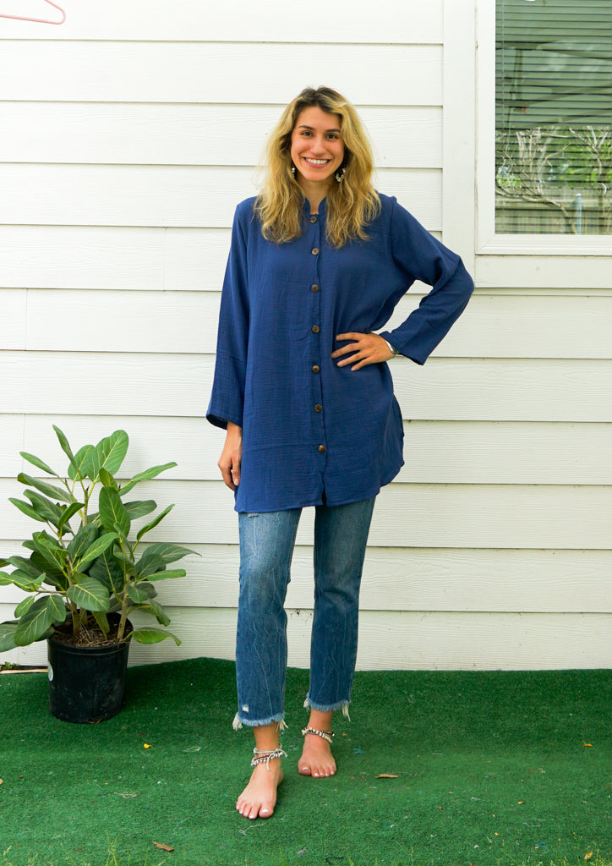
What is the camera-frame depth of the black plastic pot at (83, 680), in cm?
215.4
